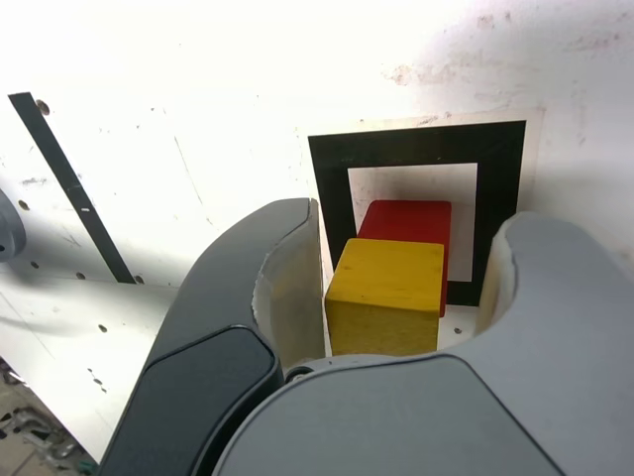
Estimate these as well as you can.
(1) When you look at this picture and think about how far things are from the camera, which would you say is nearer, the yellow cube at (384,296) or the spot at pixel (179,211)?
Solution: yellow cube at (384,296)
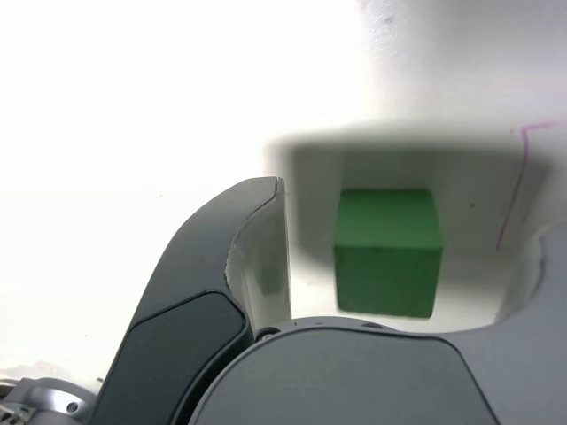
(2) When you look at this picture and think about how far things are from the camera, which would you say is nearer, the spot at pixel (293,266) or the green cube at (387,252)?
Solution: green cube at (387,252)
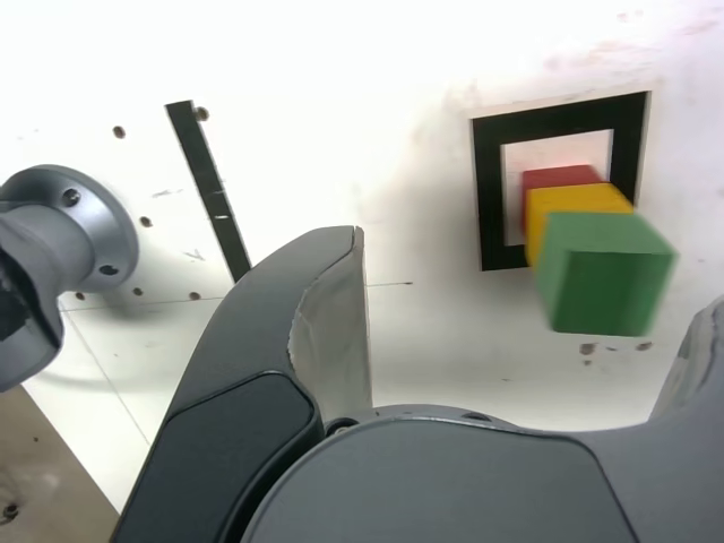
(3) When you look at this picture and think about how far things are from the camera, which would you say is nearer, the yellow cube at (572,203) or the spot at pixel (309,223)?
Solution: yellow cube at (572,203)
